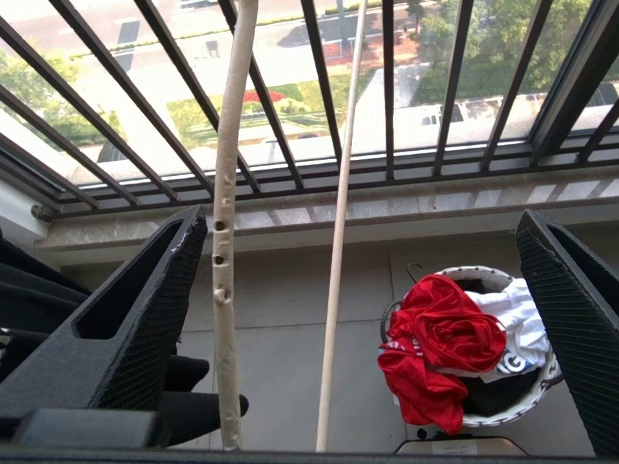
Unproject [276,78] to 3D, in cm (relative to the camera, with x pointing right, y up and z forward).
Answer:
(-6.8, 31.1, 86.6)

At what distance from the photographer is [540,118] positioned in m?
1.042

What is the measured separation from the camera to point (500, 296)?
0.982 m

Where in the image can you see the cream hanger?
(226, 212)

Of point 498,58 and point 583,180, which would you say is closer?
point 498,58

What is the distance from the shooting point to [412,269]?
1391 mm

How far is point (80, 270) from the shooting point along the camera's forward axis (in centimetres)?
156.1

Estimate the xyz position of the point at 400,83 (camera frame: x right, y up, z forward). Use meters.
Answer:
(0.189, 0.310, 0.881)

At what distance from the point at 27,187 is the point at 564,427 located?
5.575ft

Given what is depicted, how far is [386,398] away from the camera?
1274 millimetres

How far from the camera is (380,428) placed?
1.248m

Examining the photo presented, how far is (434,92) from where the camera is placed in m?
0.913

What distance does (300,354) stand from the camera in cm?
136.3

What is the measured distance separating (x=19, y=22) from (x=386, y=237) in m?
1.036

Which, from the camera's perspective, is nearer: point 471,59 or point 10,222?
point 471,59

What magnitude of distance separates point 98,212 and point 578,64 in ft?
4.279

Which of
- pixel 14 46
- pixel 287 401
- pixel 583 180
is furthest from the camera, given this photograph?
pixel 287 401

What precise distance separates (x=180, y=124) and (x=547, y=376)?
3.313 feet

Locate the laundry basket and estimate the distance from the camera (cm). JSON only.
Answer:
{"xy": [515, 412], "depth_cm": 90.1}
